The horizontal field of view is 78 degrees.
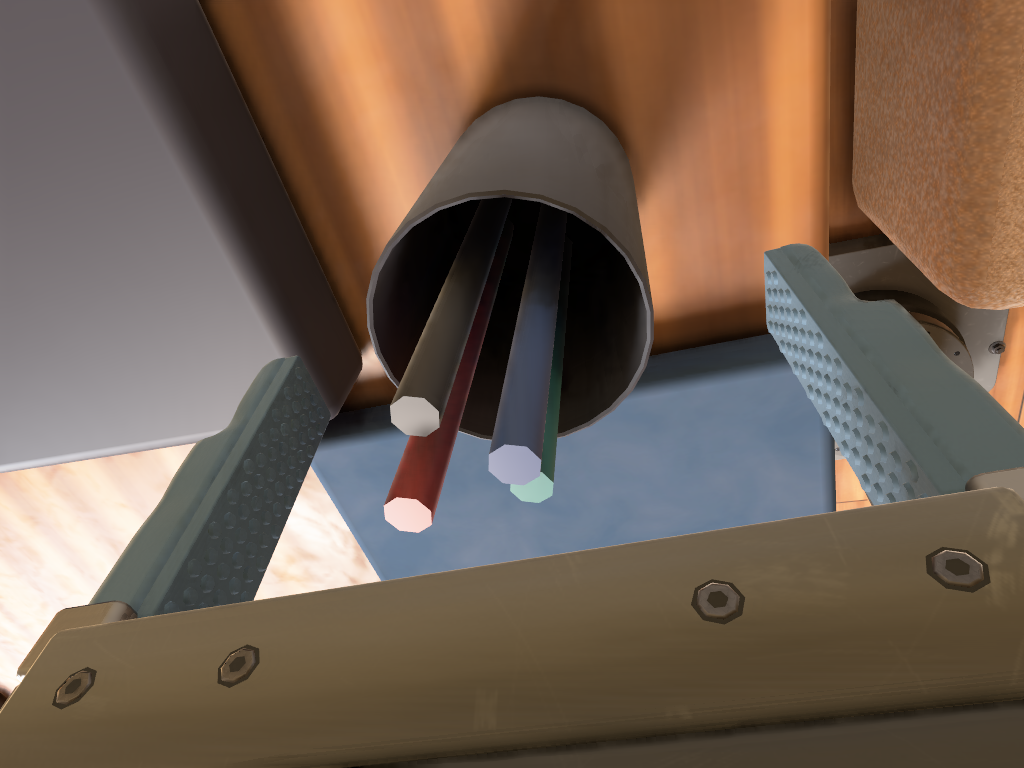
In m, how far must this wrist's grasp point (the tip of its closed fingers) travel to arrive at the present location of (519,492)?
0.042

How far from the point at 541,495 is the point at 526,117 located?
0.152 meters

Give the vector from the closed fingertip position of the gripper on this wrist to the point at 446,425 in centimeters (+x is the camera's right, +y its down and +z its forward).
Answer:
(-2.1, 2.2, 1.5)

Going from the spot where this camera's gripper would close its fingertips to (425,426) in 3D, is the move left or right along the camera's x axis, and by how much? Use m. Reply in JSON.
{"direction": "left", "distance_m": 0.023}

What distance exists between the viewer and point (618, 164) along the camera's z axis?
24.6 centimetres

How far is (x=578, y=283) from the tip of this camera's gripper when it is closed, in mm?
163

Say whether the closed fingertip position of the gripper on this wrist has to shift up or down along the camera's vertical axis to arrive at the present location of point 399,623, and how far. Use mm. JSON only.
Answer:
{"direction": "down", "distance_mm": 36}

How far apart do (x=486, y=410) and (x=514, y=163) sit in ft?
0.289

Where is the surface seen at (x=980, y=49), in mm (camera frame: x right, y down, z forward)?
(426, -305, 580)

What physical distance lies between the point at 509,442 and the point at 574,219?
19.8 centimetres

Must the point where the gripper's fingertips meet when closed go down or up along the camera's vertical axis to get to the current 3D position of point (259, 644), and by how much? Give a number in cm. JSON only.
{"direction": "down", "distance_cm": 3.9}

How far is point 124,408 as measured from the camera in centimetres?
33.2

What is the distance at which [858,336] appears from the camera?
0.105 m

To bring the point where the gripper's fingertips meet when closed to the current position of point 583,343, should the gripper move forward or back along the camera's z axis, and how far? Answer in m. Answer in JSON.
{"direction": "forward", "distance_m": 0.106}

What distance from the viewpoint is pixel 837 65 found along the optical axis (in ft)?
3.014

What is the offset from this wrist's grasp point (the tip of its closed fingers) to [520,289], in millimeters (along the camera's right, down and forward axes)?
(1, -36, 163)

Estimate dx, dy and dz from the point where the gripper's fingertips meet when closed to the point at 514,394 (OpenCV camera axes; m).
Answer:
(-0.003, 0.013, -0.007)

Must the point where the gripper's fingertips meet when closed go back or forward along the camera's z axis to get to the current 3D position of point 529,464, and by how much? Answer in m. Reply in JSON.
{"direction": "back", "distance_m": 0.019}

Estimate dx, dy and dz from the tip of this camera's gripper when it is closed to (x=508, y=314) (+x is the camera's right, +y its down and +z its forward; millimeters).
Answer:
(-5, -22, 141)

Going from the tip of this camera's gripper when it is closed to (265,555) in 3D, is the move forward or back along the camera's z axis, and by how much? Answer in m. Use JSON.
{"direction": "back", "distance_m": 0.026}
